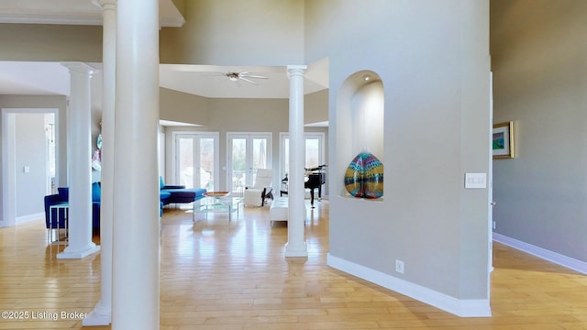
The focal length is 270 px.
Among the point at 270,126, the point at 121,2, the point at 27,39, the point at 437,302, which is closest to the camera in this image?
the point at 121,2

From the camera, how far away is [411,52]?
2.64 m

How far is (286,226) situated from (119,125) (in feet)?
14.6

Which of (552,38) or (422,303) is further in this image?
(552,38)

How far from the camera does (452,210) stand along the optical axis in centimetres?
237

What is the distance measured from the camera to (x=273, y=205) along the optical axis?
219 inches

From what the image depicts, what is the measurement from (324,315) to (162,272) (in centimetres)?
203

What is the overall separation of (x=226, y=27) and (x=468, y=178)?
3.46 m

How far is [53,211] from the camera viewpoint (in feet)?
14.6

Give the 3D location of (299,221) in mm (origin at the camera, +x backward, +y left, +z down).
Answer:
(-3789, -85, 805)

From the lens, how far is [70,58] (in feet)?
11.6

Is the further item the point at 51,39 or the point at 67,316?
the point at 51,39

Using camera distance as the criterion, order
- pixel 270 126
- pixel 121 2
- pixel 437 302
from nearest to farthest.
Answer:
pixel 121 2 < pixel 437 302 < pixel 270 126

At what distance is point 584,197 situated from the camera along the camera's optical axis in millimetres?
3156

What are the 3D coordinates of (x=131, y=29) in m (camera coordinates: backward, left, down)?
(-1.30, 0.80, -0.66)

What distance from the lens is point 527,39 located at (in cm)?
382

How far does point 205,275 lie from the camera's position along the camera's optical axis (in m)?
3.12

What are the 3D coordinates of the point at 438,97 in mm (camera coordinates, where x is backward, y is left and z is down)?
(-2453, -1344, -623)

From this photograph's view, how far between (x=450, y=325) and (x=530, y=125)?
3.24 metres

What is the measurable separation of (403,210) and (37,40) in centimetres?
500

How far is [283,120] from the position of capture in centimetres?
920

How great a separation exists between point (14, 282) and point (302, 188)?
346 cm

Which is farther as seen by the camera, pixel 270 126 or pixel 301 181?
pixel 270 126
